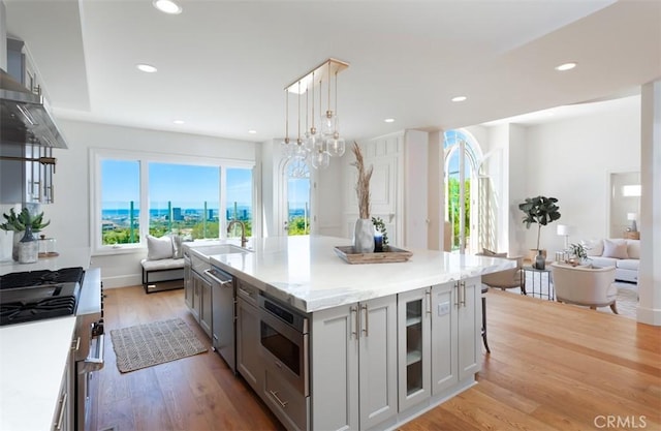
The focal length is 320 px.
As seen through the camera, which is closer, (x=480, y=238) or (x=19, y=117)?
(x=19, y=117)

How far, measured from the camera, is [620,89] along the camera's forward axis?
354cm

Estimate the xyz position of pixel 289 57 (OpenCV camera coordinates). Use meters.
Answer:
(-0.35, -1.37, 2.76)

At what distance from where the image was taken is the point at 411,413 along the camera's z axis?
199 centimetres

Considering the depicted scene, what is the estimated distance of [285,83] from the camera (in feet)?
10.9

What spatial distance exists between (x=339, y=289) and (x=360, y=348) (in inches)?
14.9

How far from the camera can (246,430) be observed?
1894mm

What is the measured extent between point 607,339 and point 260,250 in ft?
11.3

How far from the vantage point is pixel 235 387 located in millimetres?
2355

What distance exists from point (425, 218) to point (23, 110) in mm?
5317

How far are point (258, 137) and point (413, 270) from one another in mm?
4906

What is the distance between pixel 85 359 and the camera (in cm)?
129

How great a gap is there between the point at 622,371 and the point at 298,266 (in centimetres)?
267

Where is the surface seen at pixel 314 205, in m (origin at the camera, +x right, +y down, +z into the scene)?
(-0.34, -0.22, 6.71)

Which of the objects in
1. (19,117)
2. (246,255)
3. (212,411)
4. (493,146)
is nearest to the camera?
(19,117)

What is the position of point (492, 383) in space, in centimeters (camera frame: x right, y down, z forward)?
(119, 124, 235)

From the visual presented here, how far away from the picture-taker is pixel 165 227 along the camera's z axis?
18.7ft

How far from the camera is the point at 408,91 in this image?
363 centimetres

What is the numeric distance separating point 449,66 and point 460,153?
4.52m

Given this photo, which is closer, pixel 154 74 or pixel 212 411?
pixel 212 411

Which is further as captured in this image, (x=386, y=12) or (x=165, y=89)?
(x=165, y=89)

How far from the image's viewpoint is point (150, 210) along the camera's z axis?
558 centimetres

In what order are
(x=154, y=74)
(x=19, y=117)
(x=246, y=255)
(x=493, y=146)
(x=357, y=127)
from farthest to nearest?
1. (x=493, y=146)
2. (x=357, y=127)
3. (x=154, y=74)
4. (x=246, y=255)
5. (x=19, y=117)
